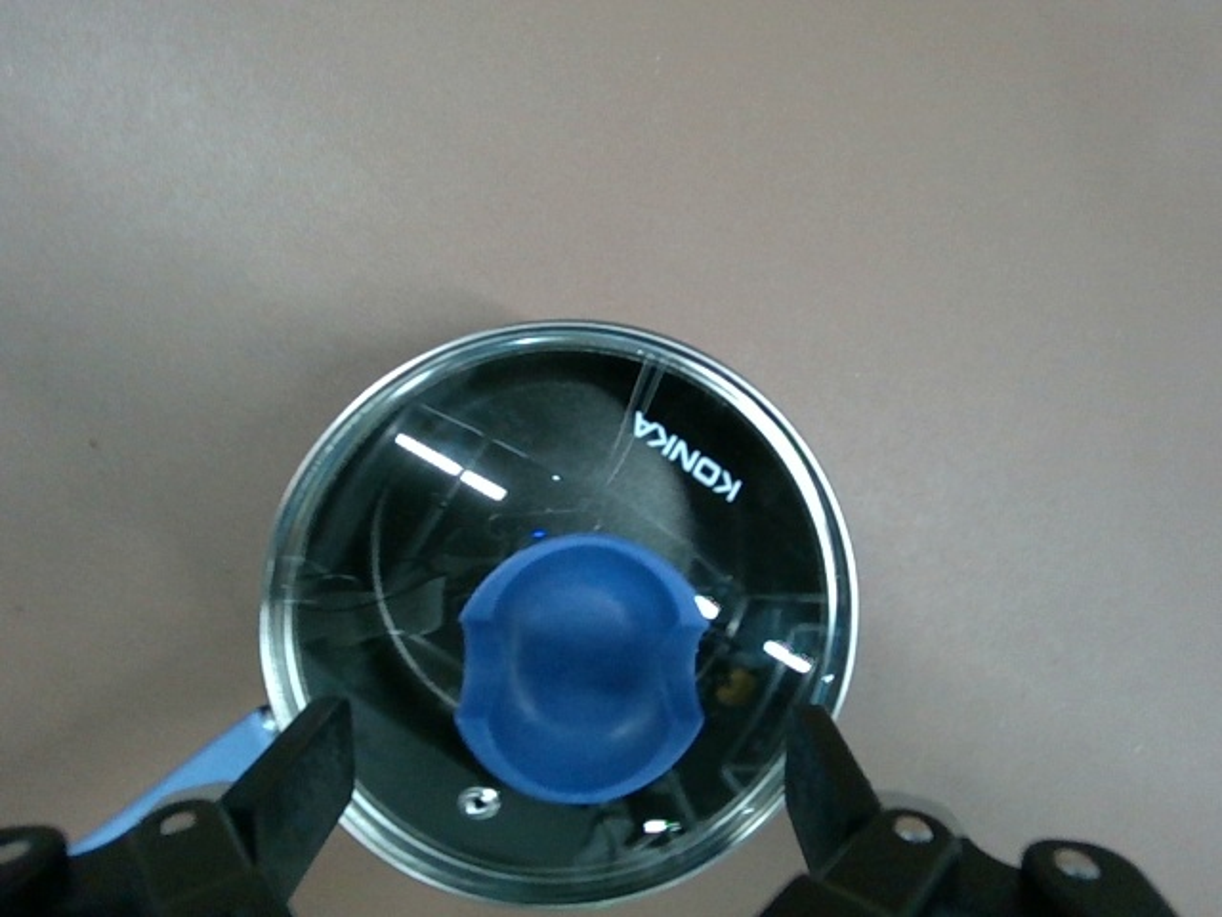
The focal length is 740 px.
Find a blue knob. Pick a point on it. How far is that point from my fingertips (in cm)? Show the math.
Where the fingertips would meet: pixel (570, 746), depth ≈ 16.4 cm
Blue knob: pixel (573, 671), depth ≈ 17.1 cm
Forward = object depth - fingertip depth = 17.1 - 16.4 = 0.7 cm
Right of the fingertips ≈ 0.0 cm
Down from the fingertips ≈ -1.5 cm
Straight-line distance = √(forward² + right² + down²) = √(0.7² + 0.0² + (-1.5)²) = 1.7 cm
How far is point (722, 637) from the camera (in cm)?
22.6
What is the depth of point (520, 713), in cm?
16.7
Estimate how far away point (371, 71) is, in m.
0.277
